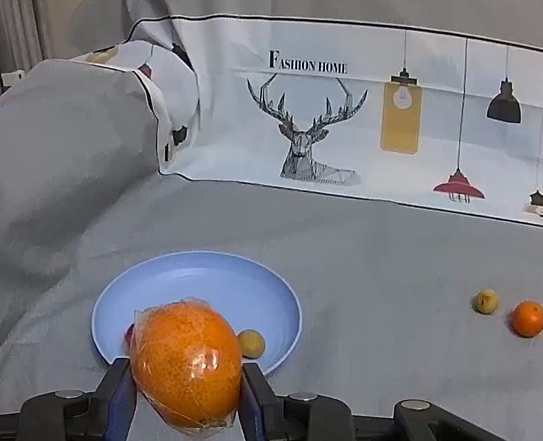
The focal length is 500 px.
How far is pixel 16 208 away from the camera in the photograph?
44.0 cm

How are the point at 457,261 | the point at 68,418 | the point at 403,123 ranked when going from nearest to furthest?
the point at 68,418 < the point at 457,261 < the point at 403,123

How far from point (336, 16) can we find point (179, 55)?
0.887 feet

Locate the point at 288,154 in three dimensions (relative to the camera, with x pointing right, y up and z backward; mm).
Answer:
(29, 105, -808)

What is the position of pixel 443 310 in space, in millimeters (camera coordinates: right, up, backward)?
(185, -92, -512)

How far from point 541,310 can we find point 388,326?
0.566 feet

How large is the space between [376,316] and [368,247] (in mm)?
124

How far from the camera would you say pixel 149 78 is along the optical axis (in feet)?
2.34

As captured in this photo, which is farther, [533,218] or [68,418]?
[533,218]

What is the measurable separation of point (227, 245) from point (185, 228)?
0.07 metres

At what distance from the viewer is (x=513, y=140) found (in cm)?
73.3

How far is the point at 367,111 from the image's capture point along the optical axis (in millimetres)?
787

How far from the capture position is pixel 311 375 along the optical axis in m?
0.43

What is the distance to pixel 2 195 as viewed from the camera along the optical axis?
0.43m

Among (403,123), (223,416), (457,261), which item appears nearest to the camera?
(223,416)

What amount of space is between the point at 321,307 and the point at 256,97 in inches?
16.63

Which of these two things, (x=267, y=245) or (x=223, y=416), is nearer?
(x=223, y=416)

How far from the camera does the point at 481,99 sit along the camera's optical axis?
73.2cm

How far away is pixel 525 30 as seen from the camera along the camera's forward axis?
683 mm

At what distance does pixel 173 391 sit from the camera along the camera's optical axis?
12.2 centimetres

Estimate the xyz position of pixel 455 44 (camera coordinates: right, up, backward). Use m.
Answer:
(0.292, 0.272, -0.720)

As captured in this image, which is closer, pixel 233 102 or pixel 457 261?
pixel 457 261

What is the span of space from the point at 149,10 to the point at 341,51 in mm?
345
